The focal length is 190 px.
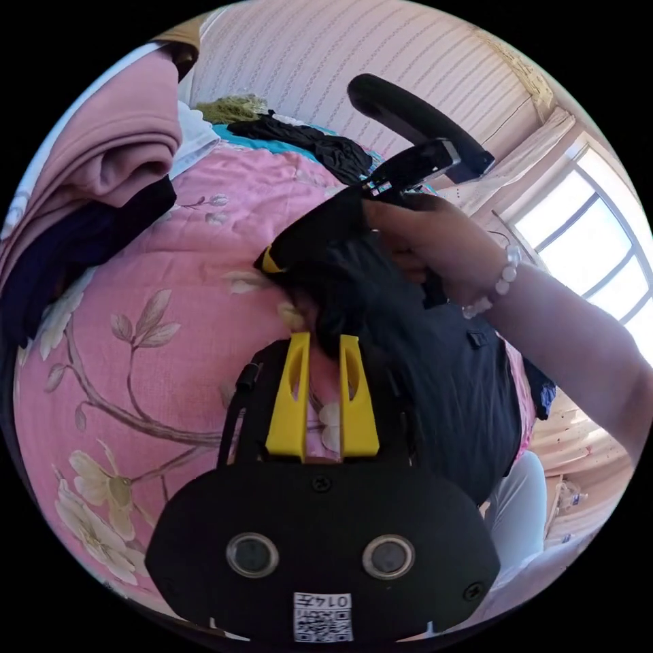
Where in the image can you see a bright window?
(598,238)

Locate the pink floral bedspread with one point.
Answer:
[136, 354]

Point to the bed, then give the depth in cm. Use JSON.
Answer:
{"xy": [183, 272], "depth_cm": 13.6}

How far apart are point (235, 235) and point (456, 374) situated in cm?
33.7

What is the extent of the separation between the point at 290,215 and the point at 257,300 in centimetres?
15.0

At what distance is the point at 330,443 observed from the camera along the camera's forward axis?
13.2cm

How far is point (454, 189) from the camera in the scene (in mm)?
1217

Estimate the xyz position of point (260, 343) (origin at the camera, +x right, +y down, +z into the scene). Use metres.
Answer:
(-0.052, 0.009, 0.140)

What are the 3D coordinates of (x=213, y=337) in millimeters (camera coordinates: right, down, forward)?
(-85, 4, 125)

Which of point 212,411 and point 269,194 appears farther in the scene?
point 269,194

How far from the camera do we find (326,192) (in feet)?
1.00

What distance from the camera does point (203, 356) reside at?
0.12m

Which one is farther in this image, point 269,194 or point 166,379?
point 269,194

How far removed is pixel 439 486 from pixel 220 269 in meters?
0.20

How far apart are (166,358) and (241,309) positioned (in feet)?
0.23

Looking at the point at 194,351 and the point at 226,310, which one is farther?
the point at 226,310

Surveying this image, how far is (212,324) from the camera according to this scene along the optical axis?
12.9 centimetres

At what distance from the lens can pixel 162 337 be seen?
0.352 feet

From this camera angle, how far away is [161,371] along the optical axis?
0.320 ft

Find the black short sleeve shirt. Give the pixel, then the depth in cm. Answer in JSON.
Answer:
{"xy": [435, 381], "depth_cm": 21.4}

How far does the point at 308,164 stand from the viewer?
1.142 ft
